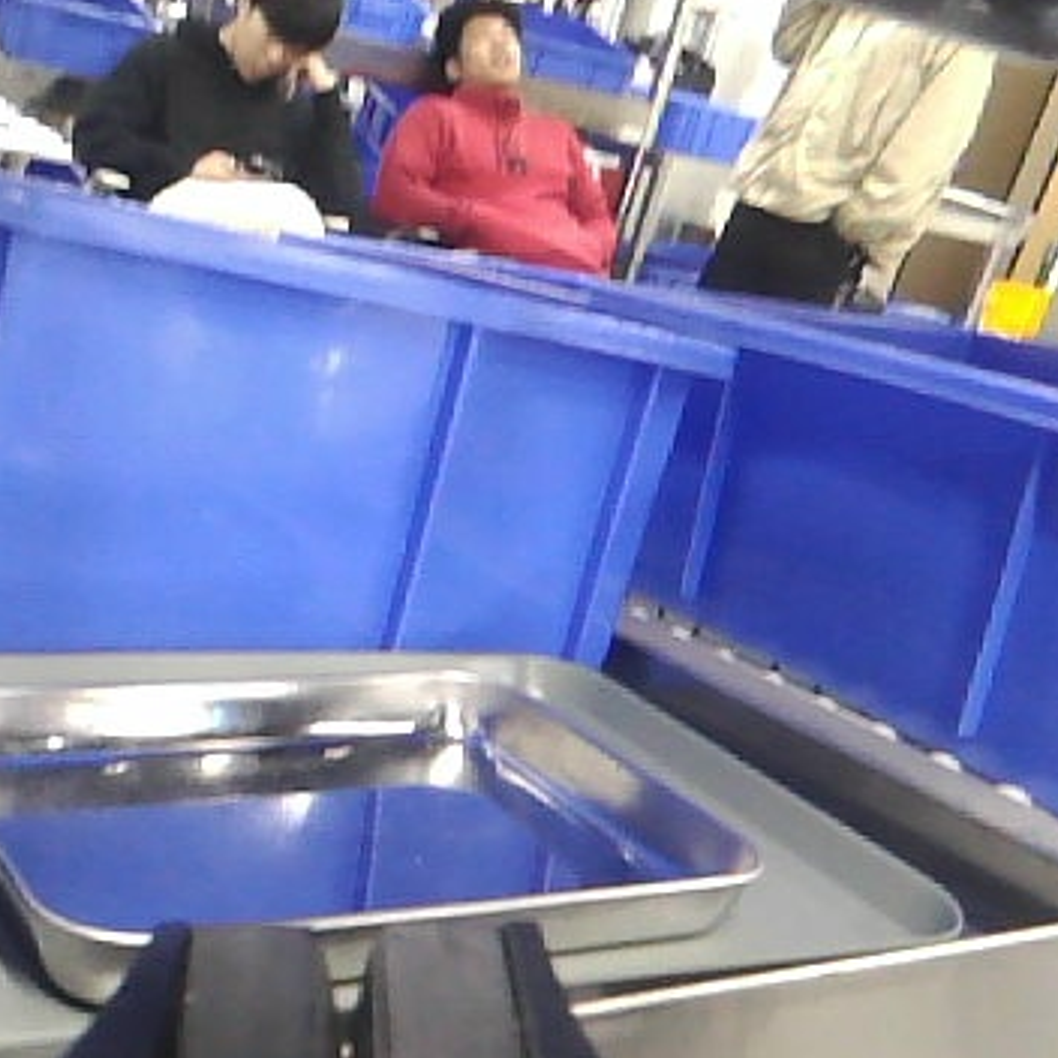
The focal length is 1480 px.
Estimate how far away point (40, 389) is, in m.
0.523
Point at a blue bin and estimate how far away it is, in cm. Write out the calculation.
Location: (148, 428)
Edge pixels: (61, 646), (135, 205)
Size in the image = √((135 − 61)² + (646 − 205)²) = 447 px
Physical size ≈ 16.6 cm
Depth = focal length × physical size / size in the image = 1480 × 16.6 / 447 = 55.0 cm
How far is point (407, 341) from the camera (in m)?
0.587
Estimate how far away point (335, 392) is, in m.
0.585
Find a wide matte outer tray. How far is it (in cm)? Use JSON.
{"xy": [509, 816], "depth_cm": 54.9}
